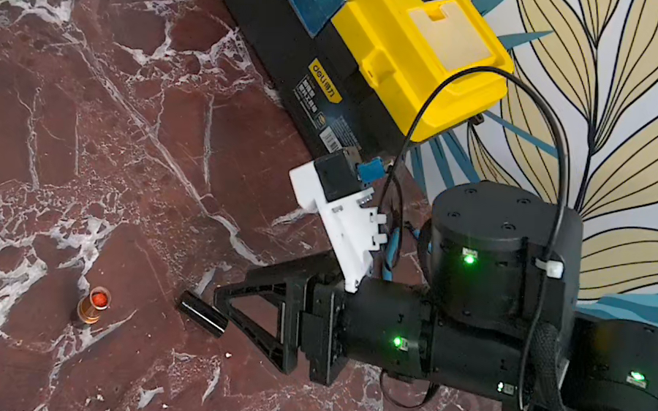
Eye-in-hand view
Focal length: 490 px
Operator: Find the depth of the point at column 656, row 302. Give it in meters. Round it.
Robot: 0.67m
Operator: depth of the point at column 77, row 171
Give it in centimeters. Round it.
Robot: 42cm
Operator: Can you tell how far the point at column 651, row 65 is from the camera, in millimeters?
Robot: 596mm
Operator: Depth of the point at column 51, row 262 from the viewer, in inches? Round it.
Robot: 15in
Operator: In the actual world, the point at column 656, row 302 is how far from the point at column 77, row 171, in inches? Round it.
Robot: 25in
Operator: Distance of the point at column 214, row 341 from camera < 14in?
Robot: no
